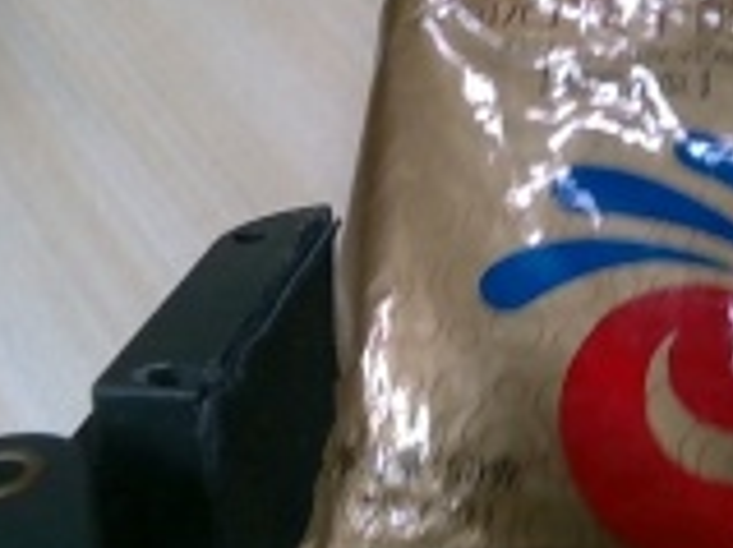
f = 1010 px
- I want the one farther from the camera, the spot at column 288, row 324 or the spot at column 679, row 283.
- Seen from the camera, of the spot at column 288, row 324 and the spot at column 679, row 283 the further one is the spot at column 679, row 283.
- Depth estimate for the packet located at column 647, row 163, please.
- The z-distance from the camera to the packet located at column 647, row 163 is 0.136 metres.
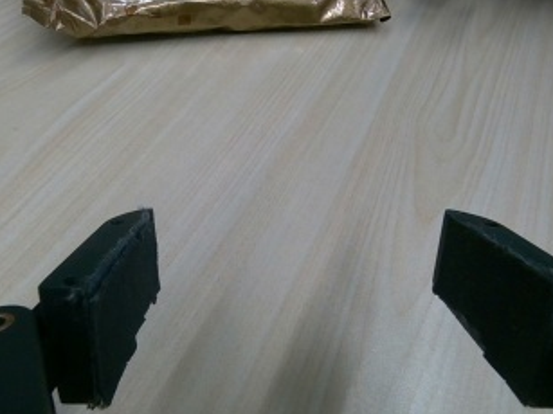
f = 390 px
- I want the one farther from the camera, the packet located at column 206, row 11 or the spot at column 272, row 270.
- Seen from the camera, of the packet located at column 206, row 11 and the spot at column 272, row 270 the further one is the packet located at column 206, row 11.
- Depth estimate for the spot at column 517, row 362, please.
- The z-distance from the camera to the spot at column 517, row 362 is 0.074 metres.
